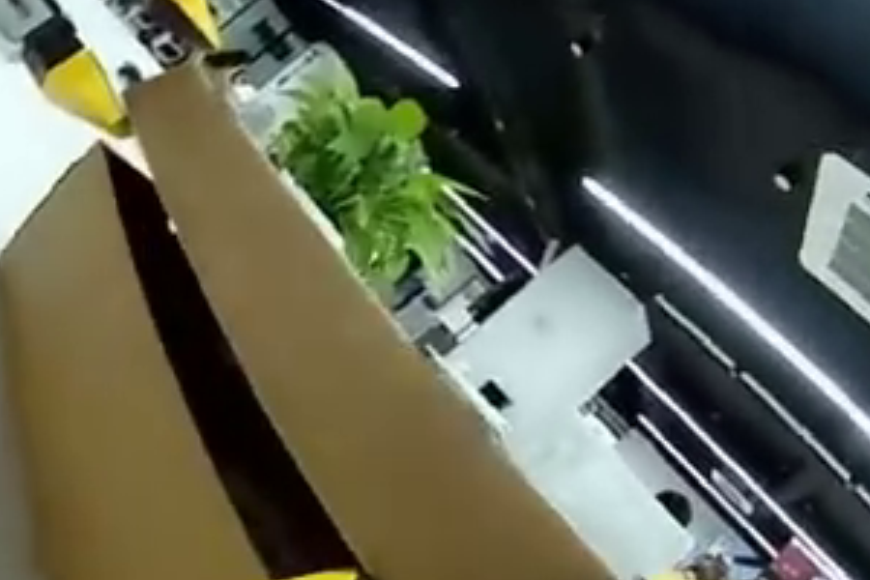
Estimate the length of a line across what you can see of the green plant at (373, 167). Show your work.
Real span: about 33.7 cm
Edge pixels: (314, 88), (446, 265)
Span in pixels = sqrt((446 - 314)^2 + (265 - 88)^2) = 221 px
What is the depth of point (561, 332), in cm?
561.0
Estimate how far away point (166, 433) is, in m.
0.16
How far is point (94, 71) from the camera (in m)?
0.21
